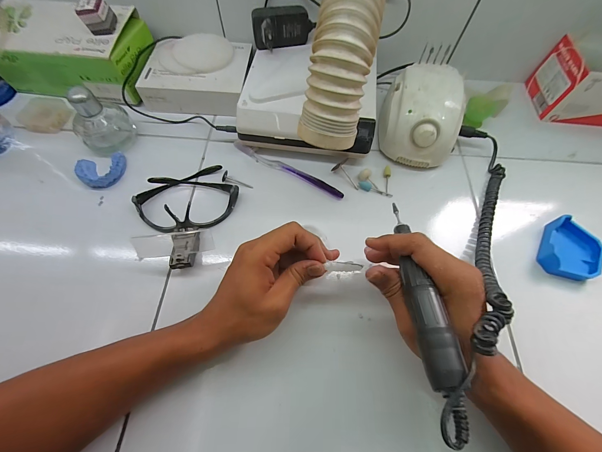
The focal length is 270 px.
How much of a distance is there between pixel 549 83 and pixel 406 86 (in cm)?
27.7

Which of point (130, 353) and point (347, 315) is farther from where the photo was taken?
point (347, 315)

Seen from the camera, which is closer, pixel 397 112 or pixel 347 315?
pixel 347 315

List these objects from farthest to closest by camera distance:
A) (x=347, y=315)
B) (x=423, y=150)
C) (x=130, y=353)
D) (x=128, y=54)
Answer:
(x=128, y=54)
(x=423, y=150)
(x=347, y=315)
(x=130, y=353)

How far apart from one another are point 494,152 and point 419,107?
0.501 ft

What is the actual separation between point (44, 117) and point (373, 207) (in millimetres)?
531

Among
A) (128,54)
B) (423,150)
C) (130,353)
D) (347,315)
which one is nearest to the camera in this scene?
(130,353)

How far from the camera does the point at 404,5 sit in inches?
15.12

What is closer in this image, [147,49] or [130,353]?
[130,353]

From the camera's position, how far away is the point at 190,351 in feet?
0.770

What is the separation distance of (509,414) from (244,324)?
22.7 centimetres

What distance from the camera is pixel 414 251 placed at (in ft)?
0.747

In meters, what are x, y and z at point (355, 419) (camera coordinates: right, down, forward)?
(0.056, 0.200, 0.274)

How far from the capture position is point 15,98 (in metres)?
0.452

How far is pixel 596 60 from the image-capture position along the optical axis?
418 millimetres

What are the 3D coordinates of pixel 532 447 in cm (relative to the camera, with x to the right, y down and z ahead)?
(18.5, 17.6, 21.1)

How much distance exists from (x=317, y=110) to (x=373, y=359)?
267mm

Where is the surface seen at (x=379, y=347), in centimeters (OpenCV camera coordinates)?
(8.7, 13.5, 29.4)

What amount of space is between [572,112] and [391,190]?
33.5cm

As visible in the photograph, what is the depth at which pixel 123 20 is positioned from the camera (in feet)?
1.337

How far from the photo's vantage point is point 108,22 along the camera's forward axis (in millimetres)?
383

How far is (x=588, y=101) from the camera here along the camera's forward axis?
0.412m

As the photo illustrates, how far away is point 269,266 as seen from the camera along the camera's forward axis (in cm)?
25.1
